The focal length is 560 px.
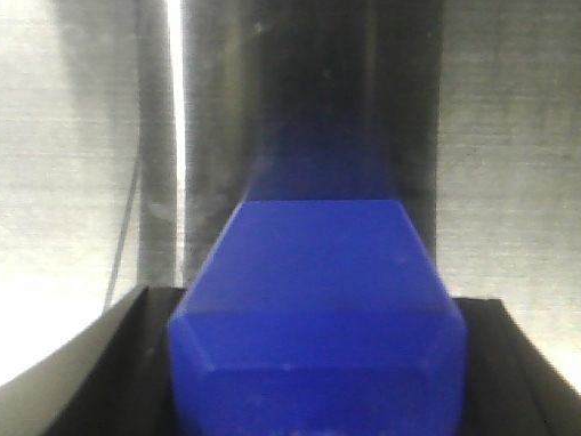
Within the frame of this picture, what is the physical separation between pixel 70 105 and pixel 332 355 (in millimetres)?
101

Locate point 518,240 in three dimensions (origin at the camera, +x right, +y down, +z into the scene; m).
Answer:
(0.059, 0.006, 0.147)

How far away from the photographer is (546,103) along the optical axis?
0.137 meters

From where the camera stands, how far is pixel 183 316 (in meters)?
0.083

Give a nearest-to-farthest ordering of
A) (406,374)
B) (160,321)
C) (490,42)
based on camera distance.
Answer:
1. (406,374)
2. (160,321)
3. (490,42)

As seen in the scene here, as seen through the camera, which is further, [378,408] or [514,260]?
[514,260]

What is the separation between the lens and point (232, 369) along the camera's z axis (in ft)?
0.251

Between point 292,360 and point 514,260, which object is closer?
point 292,360

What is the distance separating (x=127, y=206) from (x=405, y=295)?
0.287 ft

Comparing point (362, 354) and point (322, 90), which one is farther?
point (322, 90)

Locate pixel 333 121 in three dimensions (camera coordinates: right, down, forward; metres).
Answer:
(0.011, -0.024, 0.140)

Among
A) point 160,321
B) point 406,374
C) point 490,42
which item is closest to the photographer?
point 406,374

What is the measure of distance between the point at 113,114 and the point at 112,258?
3.9cm

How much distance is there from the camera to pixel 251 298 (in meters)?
0.087

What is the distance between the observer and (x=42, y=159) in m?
0.148

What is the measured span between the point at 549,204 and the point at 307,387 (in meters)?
0.097

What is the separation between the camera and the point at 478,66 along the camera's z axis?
135 millimetres

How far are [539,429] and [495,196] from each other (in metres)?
0.080

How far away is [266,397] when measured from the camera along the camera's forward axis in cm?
7.7

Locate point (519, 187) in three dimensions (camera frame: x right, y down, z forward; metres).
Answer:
(0.058, -0.008, 0.143)

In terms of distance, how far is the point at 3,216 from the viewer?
156mm

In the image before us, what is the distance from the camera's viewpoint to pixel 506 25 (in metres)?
0.132

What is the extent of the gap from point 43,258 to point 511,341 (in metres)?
0.123
